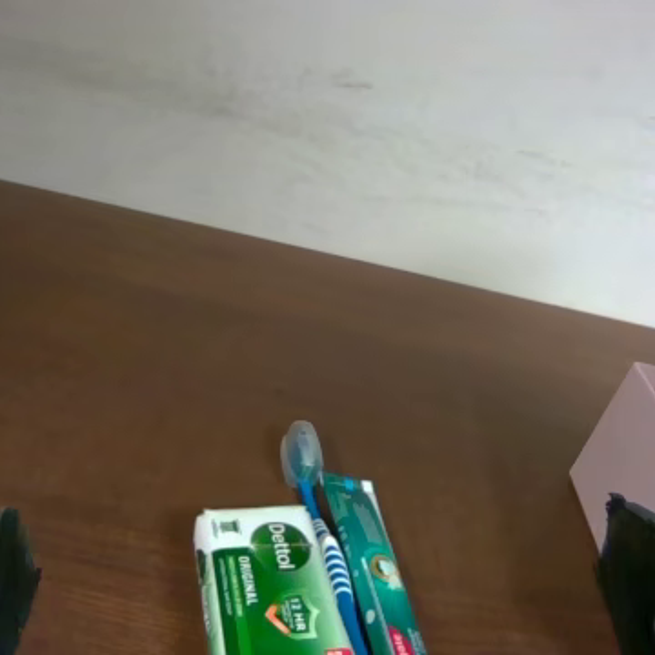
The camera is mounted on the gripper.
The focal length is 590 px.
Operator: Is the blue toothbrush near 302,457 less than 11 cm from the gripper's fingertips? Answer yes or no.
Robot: No
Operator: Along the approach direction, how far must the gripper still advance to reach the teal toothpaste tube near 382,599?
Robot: Roughly 11.3 cm.
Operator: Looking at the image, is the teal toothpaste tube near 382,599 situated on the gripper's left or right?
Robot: Right for the teal toothpaste tube near 382,599.
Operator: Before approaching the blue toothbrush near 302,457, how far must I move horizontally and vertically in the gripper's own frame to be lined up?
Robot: Move the gripper 1.0 cm to the left and 13.8 cm down.
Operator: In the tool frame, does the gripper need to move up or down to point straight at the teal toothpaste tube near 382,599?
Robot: You'd move down.
